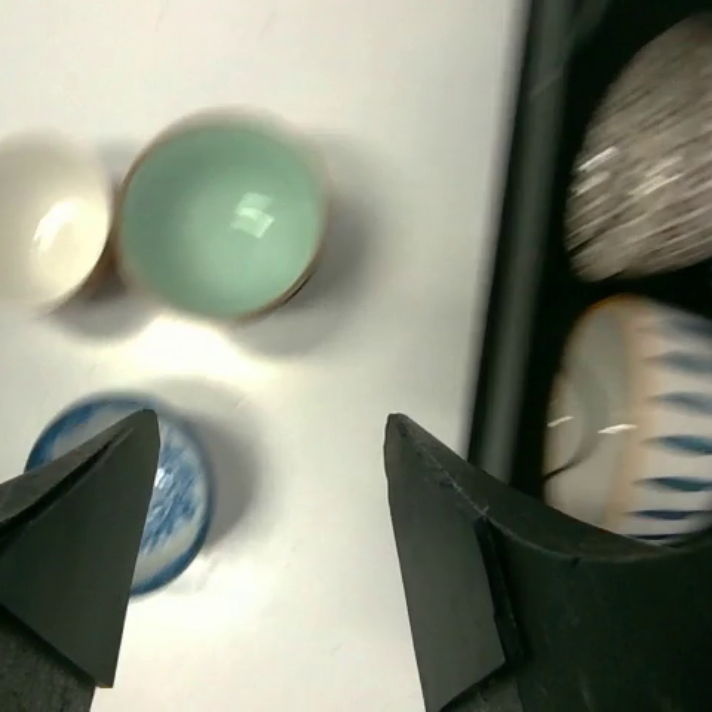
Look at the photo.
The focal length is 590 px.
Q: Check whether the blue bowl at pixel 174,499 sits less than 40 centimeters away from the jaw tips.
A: Yes.
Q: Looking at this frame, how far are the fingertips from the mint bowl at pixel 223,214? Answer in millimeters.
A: Something like 246 millimeters.
